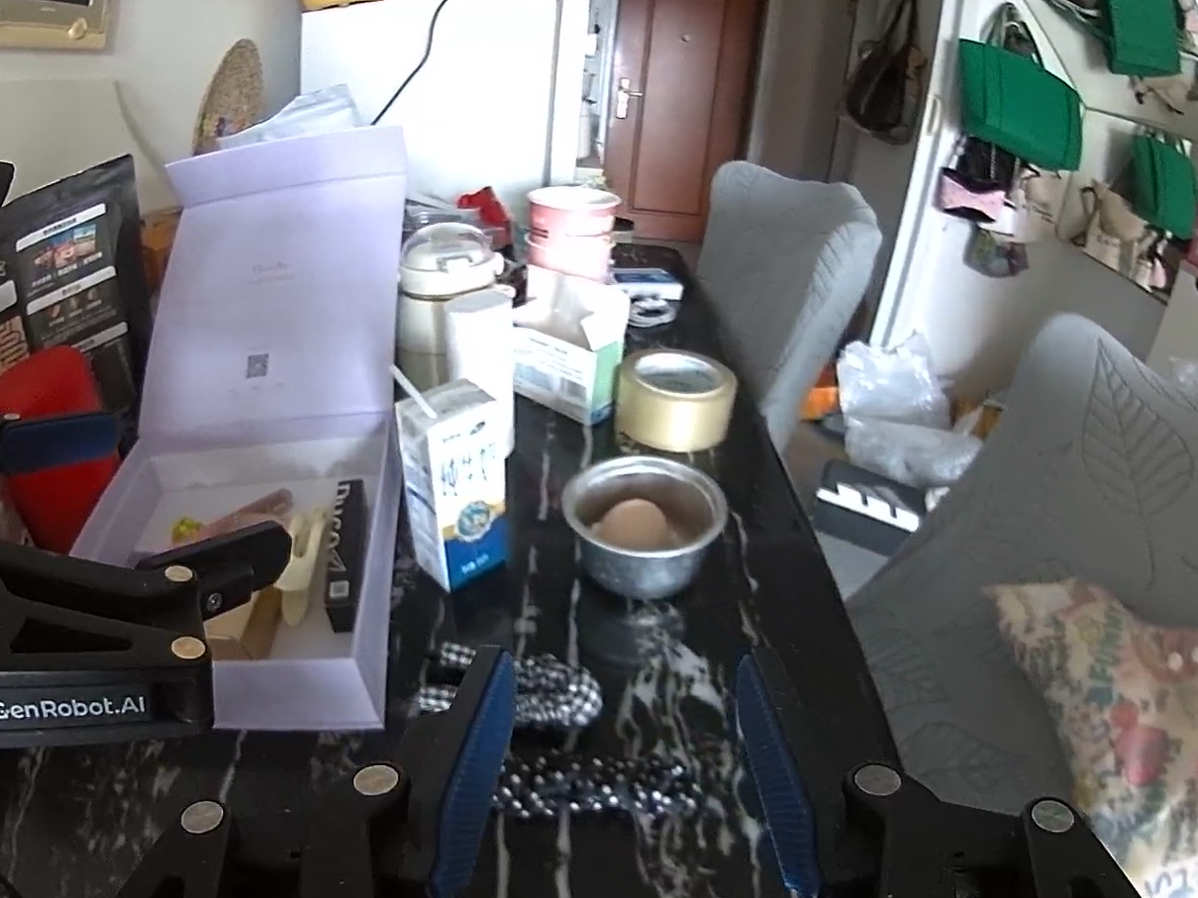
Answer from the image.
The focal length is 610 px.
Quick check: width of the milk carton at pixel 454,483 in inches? 2.3 inches
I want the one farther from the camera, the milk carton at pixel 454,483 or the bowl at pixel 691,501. the bowl
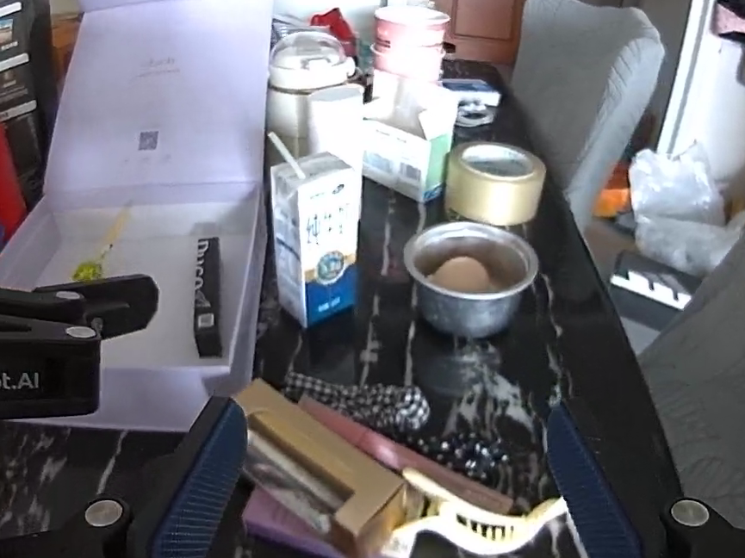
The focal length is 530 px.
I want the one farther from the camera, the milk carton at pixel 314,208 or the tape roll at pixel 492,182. the tape roll
